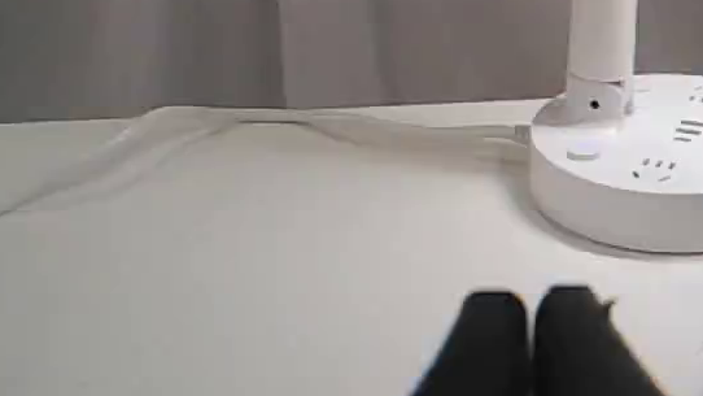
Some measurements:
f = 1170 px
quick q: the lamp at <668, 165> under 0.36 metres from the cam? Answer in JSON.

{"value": false}

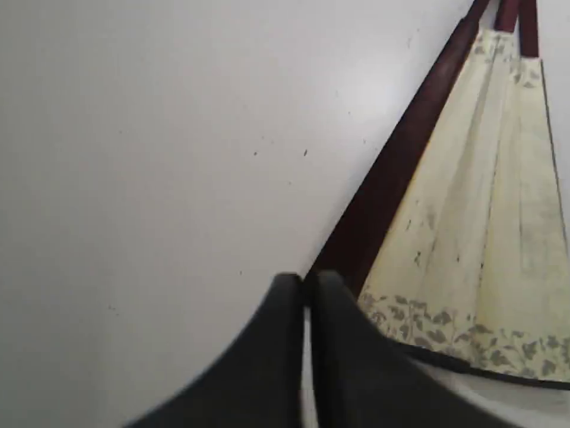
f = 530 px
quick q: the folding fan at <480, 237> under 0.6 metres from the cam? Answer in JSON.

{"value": true}

